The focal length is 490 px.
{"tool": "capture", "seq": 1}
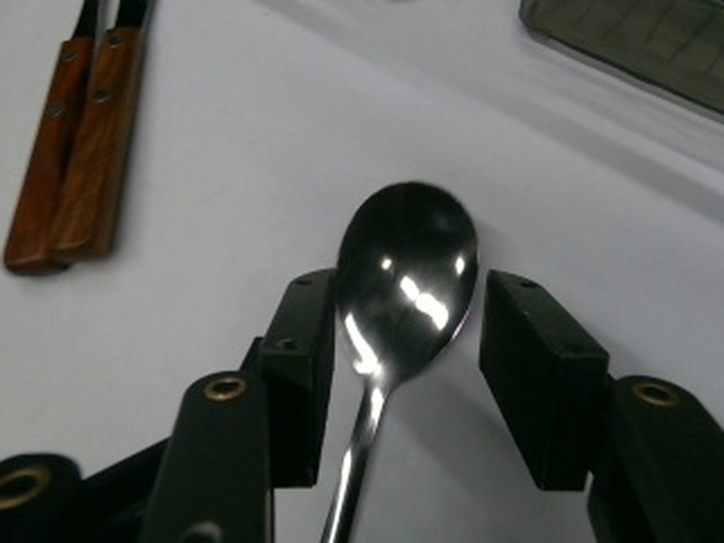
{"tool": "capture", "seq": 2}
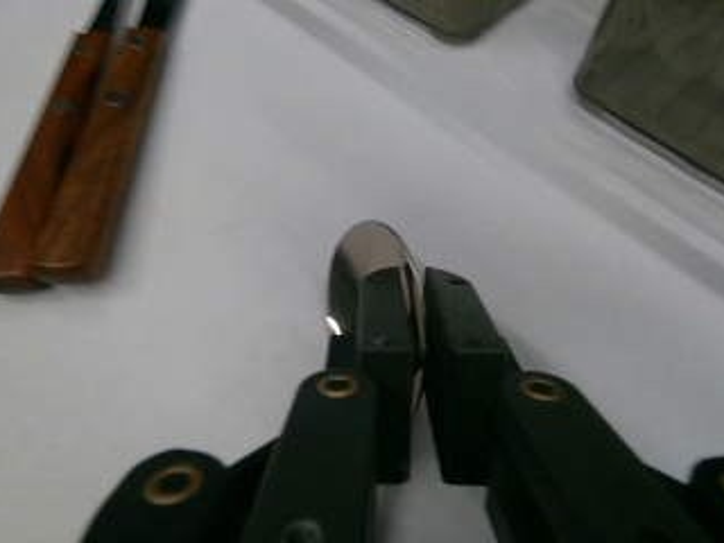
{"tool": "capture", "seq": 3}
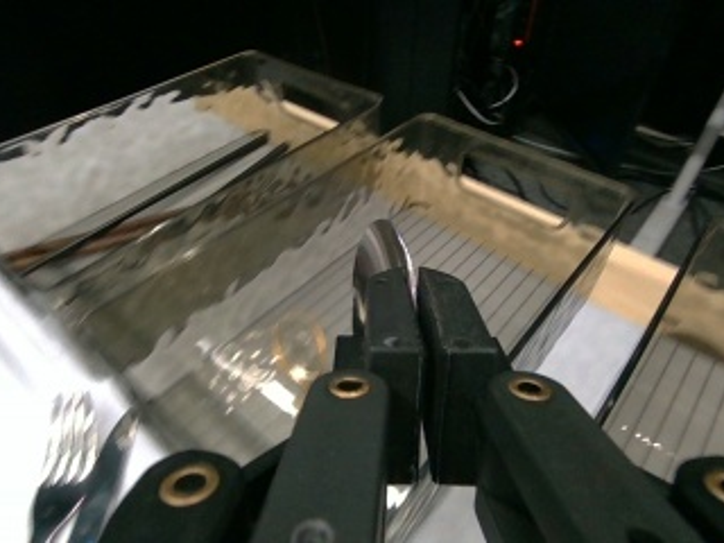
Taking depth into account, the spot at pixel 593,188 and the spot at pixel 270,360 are 21.9 centimeters apart.
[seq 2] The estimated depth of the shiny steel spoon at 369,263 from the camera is 10.4 centimeters.
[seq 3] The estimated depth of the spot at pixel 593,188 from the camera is 29.5 centimeters.
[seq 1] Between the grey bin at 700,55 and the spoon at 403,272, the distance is 10.1 centimeters.
